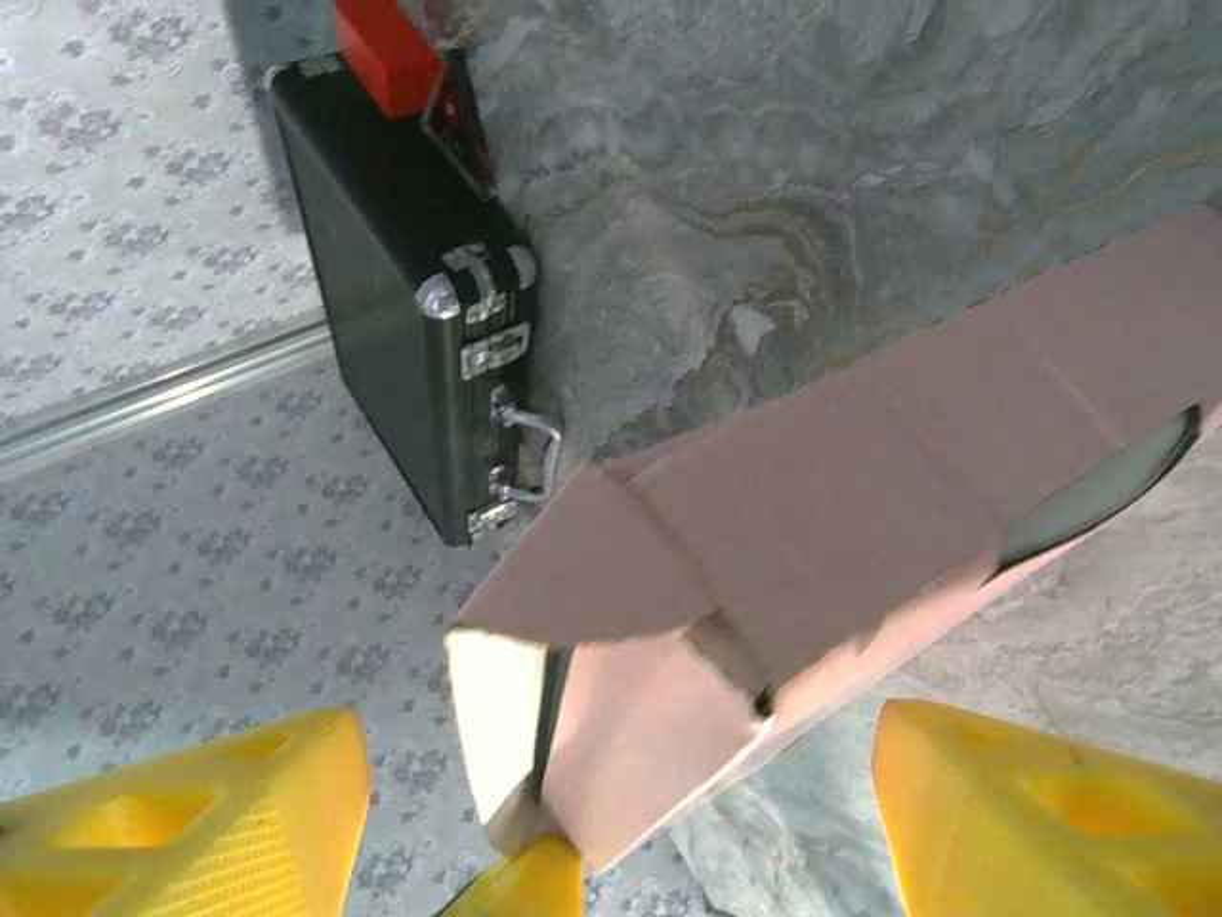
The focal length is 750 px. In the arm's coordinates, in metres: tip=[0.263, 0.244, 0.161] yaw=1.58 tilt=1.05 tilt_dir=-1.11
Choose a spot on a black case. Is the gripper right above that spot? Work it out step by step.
Black case: at (392, 287)
Where the gripper would land: right of the picture
Error right in the picture ≈ -0.310 m
Error up in the picture ≈ -0.133 m
Picture right, in the arm's axes = (cos(yaw), sin(yaw)) = (cos(1.58), sin(1.58)) = (-0.009, 1.000)
Picture up, in the arm's axes = (-sin(yaw), cos(yaw)) = (-1.000, -0.009)
Move = error right * picture right + error up * picture up = -0.310 * (-0.009, 1.000) + (-0.133) * (-1.000, -0.009) = (0.136, -0.309) m
Target = tip + move = (0.263, 0.244) + (0.136, -0.309) = (0.399, -0.065) m
Length of the move = sqrt(0.136^2 + (-0.309)^2) = 0.338 m
Lined up (within 0.02 m)? 0.338 >= 0.02, so no
